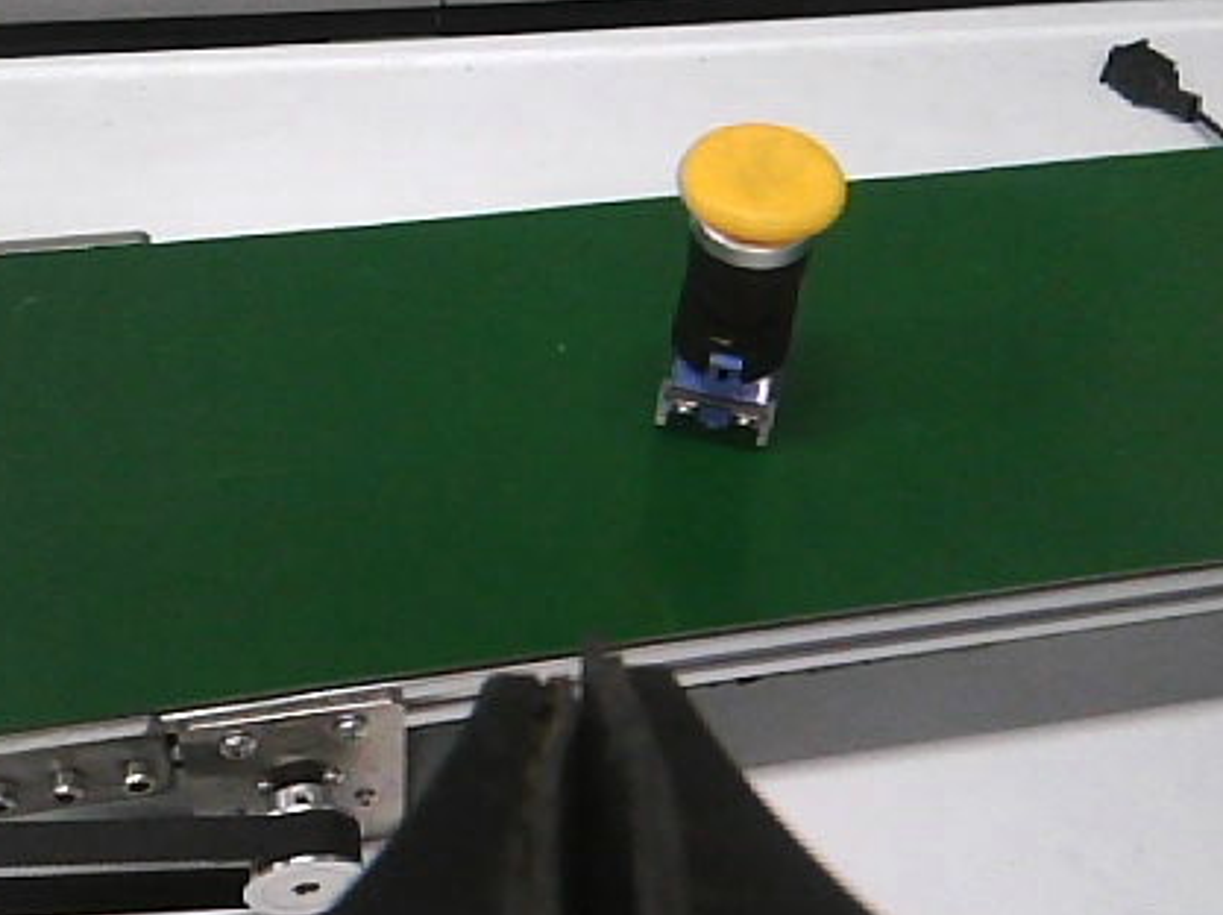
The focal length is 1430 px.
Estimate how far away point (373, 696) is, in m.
0.32
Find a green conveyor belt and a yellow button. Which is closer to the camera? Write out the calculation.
Green conveyor belt: pixel (142, 479), depth: about 35.1 cm
Yellow button: pixel (761, 186), depth: about 30.5 cm
Depths: 30.5 < 35.1
Closer: yellow button
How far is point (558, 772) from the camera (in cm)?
10.5
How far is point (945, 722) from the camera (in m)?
0.39
